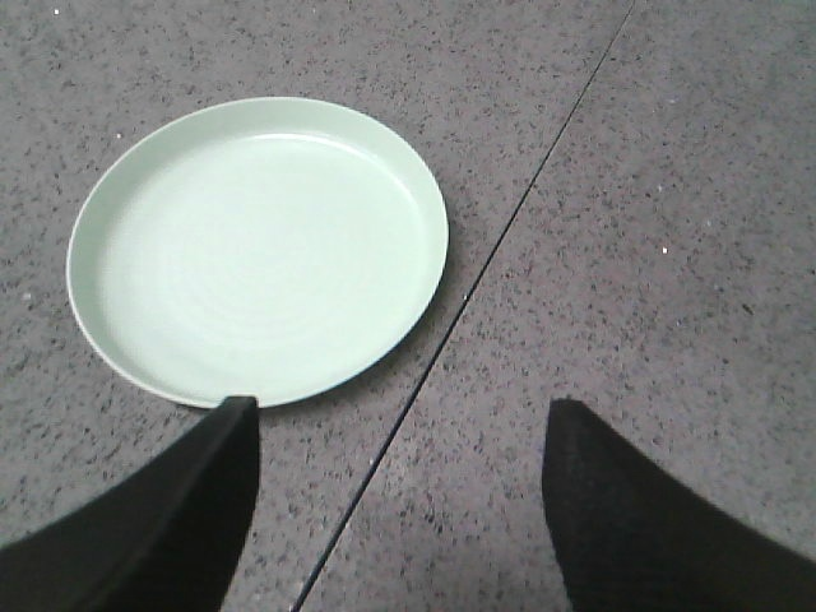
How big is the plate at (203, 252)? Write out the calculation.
Physical span ≈ 17.9 cm
Edge pixels: (67, 255), (445, 248)
Span in pixels = √((445 − 67)² + (255 − 248)²) = 378 px
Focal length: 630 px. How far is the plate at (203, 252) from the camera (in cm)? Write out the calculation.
Depth = focal length × physical span / span in pixels = 630 × 17.9 / 378 = 29.8 cm
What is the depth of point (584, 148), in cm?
37.3
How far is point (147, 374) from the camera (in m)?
0.276
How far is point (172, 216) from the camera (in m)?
0.334
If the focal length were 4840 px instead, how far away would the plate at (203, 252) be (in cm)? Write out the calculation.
Depth = focal length × physical span / span in pixels = 4840 × 17.9 / 378 = 229.2 cm
